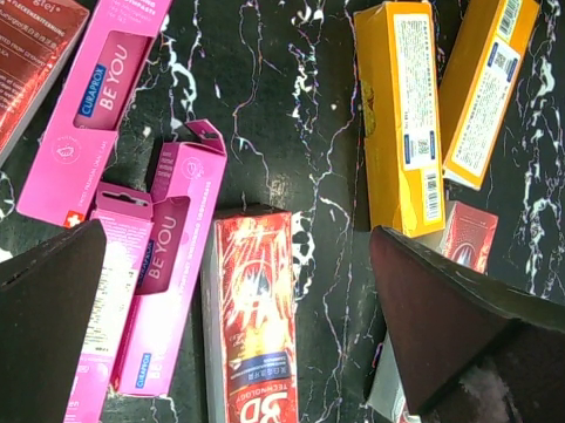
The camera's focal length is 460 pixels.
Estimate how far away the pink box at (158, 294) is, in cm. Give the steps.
True size ≈ 17.6 cm
Edge pixels: (133, 395), (202, 121)
Apparent size = sqrt((202 - 133)^2 + (395 - 121)^2) = 283 px
Distance = focal length * true size / apparent size = 460 * 17.6 / 283 = 28.6 cm
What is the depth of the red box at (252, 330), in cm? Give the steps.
True size ≈ 6.3 cm
Edge pixels: (205, 333), (295, 329)
Apparent size = sqrt((295 - 205)^2 + (333 - 329)^2) = 90 px
Distance = focal length * true size / apparent size = 460 * 6.3 / 90 = 32.2 cm
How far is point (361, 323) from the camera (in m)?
0.40
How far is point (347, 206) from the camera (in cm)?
38.6
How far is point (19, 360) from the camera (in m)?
0.09
